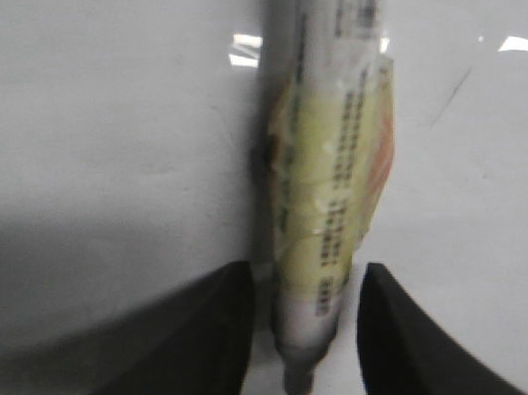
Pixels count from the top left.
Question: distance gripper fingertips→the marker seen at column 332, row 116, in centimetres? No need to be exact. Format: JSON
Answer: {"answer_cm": 5}

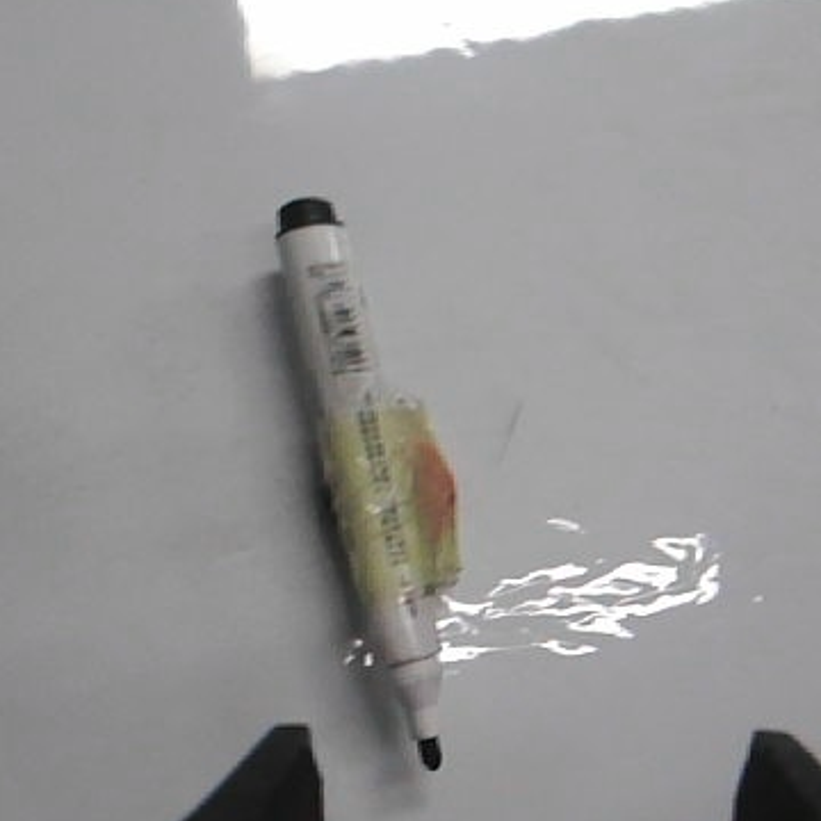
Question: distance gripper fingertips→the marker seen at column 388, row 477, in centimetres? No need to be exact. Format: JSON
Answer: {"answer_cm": 14}

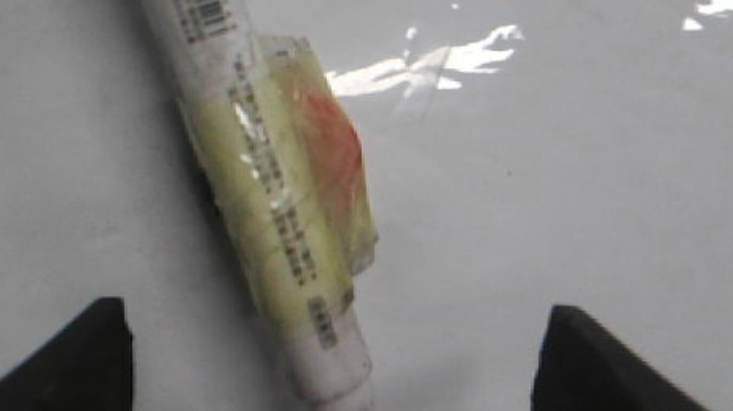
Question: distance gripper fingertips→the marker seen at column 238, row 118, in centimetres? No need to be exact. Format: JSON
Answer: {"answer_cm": 4}

